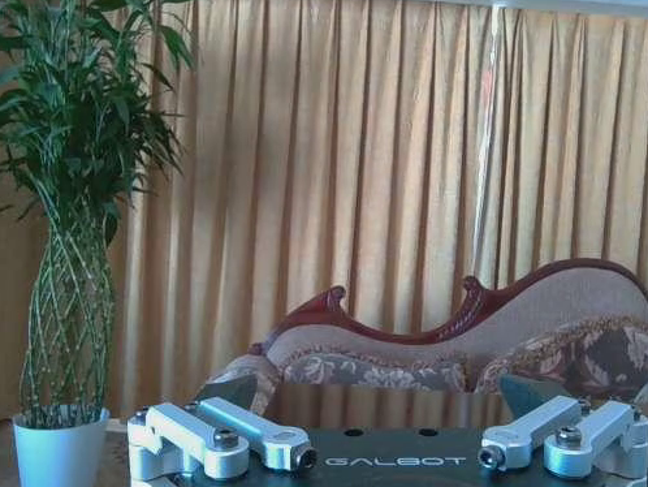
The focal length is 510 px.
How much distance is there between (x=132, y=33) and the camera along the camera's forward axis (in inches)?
83.47

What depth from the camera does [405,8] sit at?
266.3cm

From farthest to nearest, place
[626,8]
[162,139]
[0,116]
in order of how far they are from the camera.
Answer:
[626,8] > [162,139] > [0,116]

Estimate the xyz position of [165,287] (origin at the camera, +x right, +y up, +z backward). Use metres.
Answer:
(-0.813, -0.227, -2.679)

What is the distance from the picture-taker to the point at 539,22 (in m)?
2.67

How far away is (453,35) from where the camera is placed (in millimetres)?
2653

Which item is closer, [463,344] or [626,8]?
[463,344]

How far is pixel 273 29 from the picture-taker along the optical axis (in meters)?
2.68

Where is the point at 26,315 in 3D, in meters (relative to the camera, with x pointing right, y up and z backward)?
(-1.518, -0.372, -2.677)

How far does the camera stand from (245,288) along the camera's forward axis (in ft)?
8.88

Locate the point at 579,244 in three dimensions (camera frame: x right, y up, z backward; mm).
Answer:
(1368, -3, -2661)

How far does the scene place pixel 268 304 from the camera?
2.69m

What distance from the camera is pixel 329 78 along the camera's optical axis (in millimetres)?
2675

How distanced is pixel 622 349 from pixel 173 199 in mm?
2156

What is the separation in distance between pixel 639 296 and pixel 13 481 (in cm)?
271.9

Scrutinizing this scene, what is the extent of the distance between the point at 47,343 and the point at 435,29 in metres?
2.30

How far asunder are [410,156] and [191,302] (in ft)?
4.47

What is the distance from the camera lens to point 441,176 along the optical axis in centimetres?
264.2

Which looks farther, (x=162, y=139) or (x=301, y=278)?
(x=301, y=278)

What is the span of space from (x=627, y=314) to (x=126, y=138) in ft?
6.83

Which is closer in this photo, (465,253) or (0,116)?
(0,116)

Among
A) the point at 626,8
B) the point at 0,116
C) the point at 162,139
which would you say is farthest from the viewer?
the point at 626,8

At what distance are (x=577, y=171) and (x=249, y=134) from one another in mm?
1740
